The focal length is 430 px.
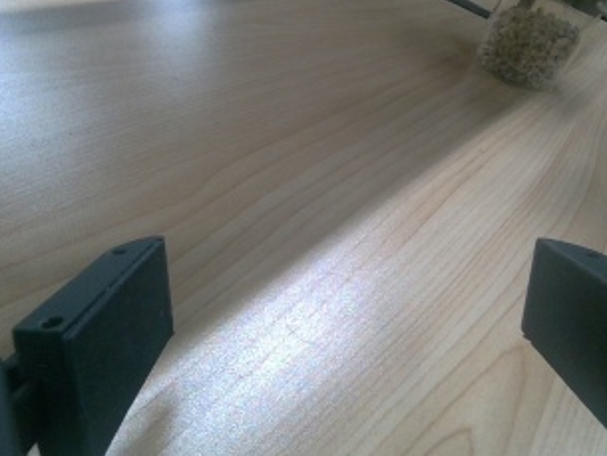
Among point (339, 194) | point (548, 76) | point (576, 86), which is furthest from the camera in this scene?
point (576, 86)

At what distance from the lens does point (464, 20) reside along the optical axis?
14.48 inches

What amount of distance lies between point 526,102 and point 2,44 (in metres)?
0.303

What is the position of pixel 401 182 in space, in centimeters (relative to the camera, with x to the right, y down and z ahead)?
(4.5, -2.1, 19.8)

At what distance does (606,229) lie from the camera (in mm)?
204

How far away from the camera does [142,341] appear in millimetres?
81

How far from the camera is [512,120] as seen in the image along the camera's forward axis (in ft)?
0.857

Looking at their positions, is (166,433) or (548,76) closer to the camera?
(166,433)

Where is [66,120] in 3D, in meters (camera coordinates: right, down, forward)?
(-0.099, -0.045, 0.181)

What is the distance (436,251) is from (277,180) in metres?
0.071

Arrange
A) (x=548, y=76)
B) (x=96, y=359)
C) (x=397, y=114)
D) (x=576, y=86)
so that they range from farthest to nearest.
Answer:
(x=576, y=86)
(x=548, y=76)
(x=397, y=114)
(x=96, y=359)

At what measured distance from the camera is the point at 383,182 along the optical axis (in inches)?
7.67

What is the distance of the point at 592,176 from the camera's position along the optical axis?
235 mm

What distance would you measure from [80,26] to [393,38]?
203 millimetres

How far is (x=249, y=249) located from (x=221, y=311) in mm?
27

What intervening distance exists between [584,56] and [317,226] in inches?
13.54

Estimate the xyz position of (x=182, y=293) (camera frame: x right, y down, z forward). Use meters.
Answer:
(-0.038, 0.021, 0.136)

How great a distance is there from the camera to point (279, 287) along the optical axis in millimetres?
145

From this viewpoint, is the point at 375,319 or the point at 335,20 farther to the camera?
the point at 335,20

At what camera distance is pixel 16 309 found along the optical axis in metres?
0.122

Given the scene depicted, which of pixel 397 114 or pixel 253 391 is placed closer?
pixel 253 391

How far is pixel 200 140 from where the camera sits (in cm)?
19.0
